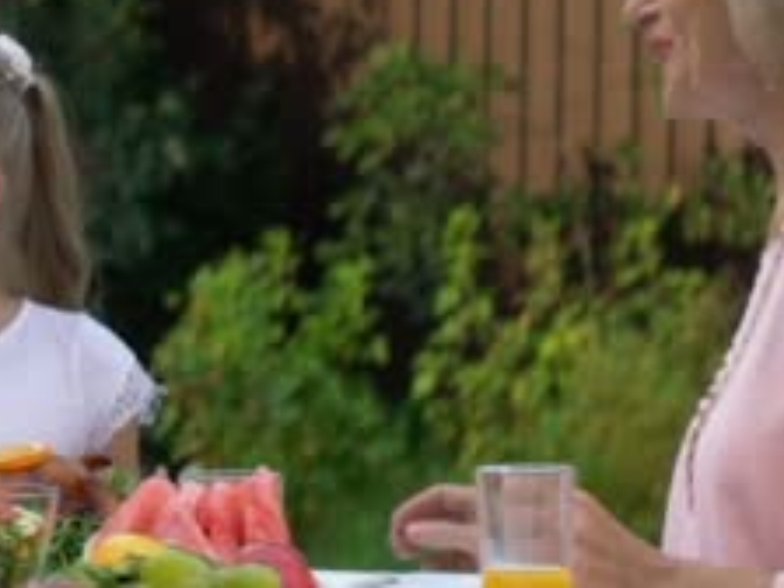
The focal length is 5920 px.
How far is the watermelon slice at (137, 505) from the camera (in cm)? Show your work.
Endpoints: (101, 534), (171, 478)
True size ≈ 8.4 cm
Size in the image = √((171 - 101)² + (534 - 478)²) = 90 px
Distance from the camera = focal length · true size / size in the image = 5920 · 8.4 / 90 = 552.5 cm
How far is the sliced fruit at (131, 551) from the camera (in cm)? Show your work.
Endpoints: (88, 562), (162, 542)
True size ≈ 6.7 cm
Size in the image = √((162 - 88)² + (562 - 542)²) = 77 px
Distance from the camera = focal length · true size / size in the image = 5920 · 6.7 / 77 = 515.1 cm
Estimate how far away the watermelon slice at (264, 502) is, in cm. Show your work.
Endpoints: (261, 466), (266, 545)
True size ≈ 7.5 cm
Size in the image = √((266 - 261)² + (545 - 466)²) = 79 px
Distance from the camera = focal length · true size / size in the image = 5920 · 7.5 / 79 = 562.0 cm
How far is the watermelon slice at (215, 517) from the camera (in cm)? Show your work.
Endpoints: (220, 478), (220, 556)
True size ≈ 7.4 cm
Size in the image = 556 - 478 = 78 px
Distance from the camera = focal length · true size / size in the image = 5920 · 7.4 / 78 = 561.6 cm
